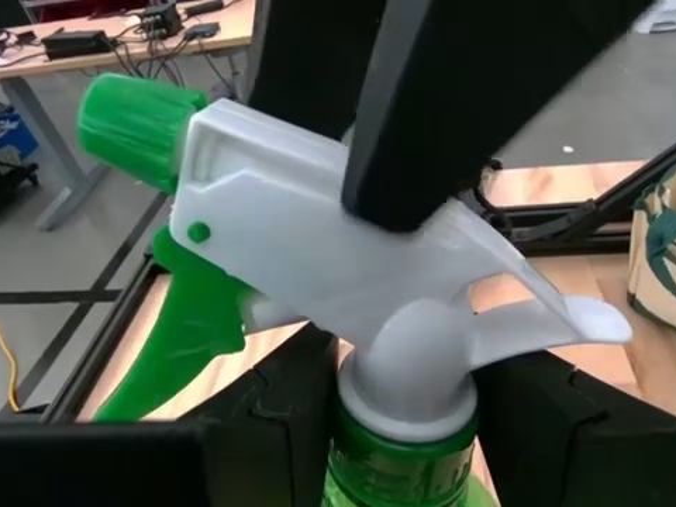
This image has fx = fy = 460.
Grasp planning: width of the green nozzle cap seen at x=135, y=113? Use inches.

0.6 inches

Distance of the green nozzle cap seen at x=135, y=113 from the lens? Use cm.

6.4 centimetres

